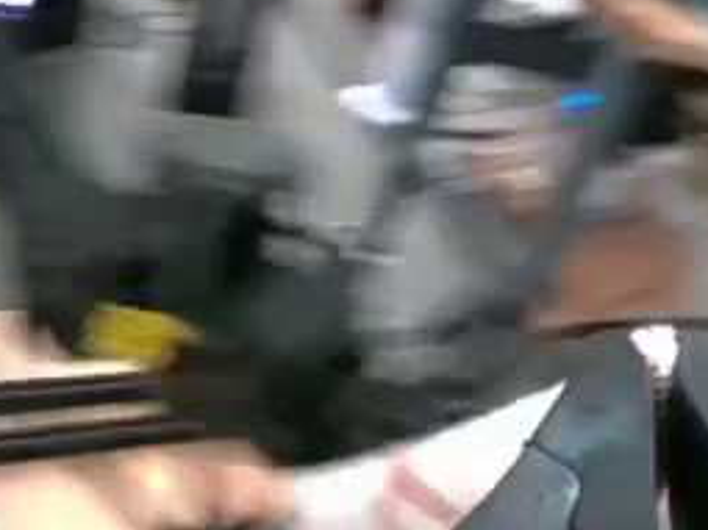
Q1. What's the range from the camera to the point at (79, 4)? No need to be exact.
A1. The camera's distance to the point at (79, 4) comes out to 10 feet.

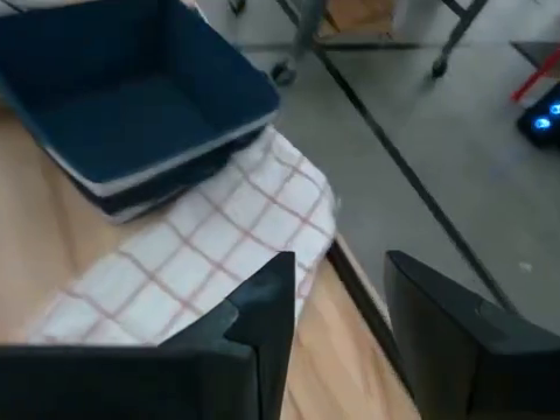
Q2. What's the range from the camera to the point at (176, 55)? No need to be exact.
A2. The camera's distance to the point at (176, 55) comes out to 2 feet.

